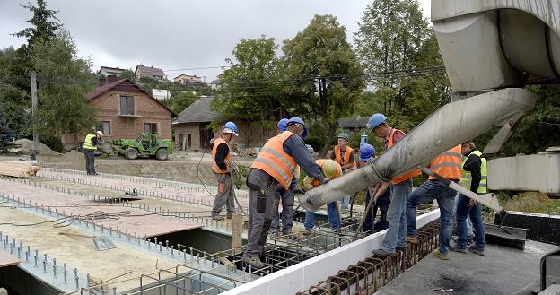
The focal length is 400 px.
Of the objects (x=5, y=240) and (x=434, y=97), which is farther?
(x=434, y=97)

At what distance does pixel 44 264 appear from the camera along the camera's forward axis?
3803 mm

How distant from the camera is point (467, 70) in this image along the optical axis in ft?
8.78

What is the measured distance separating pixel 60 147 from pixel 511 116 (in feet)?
93.3

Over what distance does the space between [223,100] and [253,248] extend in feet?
99.3

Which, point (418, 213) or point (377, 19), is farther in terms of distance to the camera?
point (377, 19)

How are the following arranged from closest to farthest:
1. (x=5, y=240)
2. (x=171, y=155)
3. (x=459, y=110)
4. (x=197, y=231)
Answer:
(x=459, y=110) < (x=5, y=240) < (x=197, y=231) < (x=171, y=155)

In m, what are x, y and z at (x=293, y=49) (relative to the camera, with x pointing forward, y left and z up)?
(30.42, -0.98, 7.40)

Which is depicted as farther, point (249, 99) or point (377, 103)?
point (249, 99)

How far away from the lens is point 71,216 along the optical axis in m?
5.88

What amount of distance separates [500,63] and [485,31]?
266mm

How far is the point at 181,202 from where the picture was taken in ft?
25.8

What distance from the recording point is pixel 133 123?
33.8 m

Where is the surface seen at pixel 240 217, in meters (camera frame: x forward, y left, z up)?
(4.35, 0.43, -0.76)

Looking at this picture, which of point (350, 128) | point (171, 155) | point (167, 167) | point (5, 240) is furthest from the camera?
point (350, 128)

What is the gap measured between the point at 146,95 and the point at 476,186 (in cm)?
3258

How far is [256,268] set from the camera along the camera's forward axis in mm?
3932

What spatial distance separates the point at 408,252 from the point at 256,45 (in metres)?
30.1

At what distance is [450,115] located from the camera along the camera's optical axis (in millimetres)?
2834

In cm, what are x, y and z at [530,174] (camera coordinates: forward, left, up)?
(260, -162, -17)

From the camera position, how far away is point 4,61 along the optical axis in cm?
4512

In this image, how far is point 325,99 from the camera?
30547 mm

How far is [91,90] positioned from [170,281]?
83.6 feet
